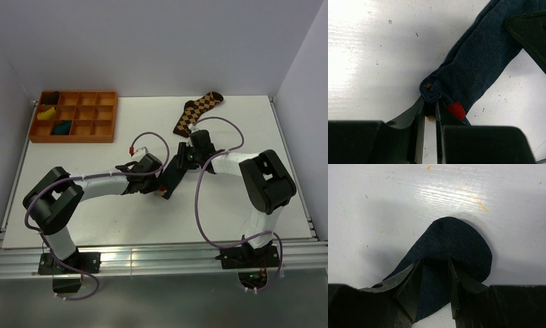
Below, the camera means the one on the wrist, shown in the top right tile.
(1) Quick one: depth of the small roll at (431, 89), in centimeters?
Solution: 14.6 cm
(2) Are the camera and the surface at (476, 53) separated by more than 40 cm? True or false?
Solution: false
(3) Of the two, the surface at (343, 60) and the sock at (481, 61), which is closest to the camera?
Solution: the surface at (343, 60)
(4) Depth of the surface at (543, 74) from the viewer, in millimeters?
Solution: 226 mm
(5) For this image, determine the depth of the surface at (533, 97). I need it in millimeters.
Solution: 239 mm
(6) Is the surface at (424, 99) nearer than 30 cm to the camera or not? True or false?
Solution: true
